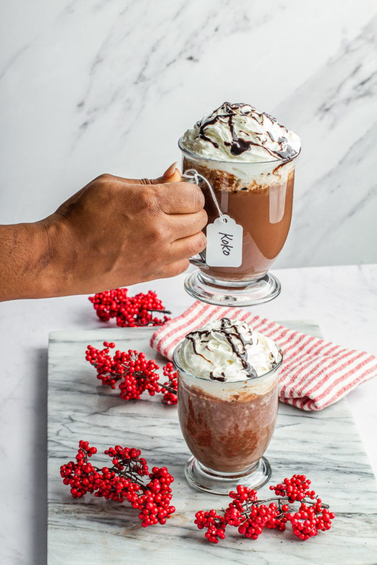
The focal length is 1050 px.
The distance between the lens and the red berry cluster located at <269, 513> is 83.9cm.
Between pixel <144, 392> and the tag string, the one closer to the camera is the tag string.
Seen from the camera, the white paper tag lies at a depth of 79.7cm.
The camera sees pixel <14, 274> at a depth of 80.6cm.
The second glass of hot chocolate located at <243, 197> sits 77.4cm from the camera.
